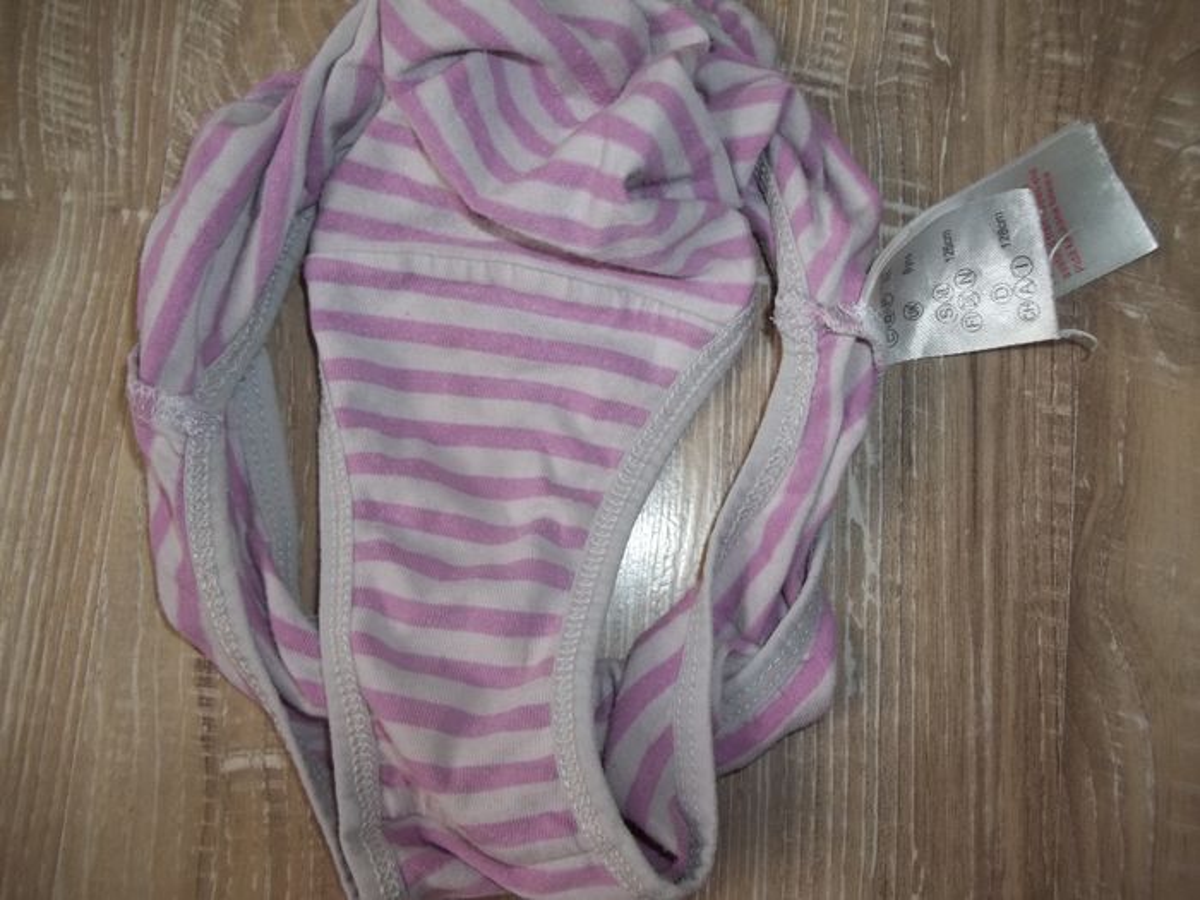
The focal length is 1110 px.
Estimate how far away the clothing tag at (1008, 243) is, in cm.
26.7
